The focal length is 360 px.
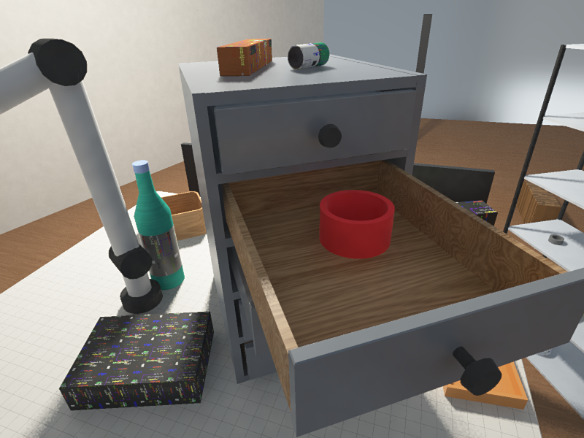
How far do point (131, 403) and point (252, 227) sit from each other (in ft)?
1.197

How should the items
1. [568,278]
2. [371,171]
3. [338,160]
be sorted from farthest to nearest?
[371,171], [338,160], [568,278]

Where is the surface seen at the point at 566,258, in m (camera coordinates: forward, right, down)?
(1.298, 0.992, 0.141)

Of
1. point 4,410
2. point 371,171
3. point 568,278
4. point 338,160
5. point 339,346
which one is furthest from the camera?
point 4,410

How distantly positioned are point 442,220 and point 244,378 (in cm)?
42.5

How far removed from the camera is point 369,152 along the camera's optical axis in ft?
1.556

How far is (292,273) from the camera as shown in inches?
16.10

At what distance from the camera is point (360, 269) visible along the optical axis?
0.412 m

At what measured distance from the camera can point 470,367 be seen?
241 mm

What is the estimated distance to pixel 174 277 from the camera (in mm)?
838

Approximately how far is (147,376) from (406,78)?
1.908 ft

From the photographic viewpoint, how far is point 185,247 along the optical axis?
0.996m

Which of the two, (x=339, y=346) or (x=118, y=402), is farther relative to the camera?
(x=118, y=402)

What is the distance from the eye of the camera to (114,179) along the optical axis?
65.6 centimetres

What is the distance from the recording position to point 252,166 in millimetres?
432

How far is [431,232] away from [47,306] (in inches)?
32.45

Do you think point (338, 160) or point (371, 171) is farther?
point (371, 171)

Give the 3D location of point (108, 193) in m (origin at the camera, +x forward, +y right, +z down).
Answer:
(0.651, -0.333, -0.046)

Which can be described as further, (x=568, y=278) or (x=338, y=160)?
(x=338, y=160)

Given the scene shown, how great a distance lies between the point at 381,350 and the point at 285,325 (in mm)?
68

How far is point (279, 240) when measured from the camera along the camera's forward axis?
0.469m

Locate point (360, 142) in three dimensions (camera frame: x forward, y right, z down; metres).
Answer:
(0.463, 0.088, -0.098)

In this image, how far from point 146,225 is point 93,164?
18.0 centimetres
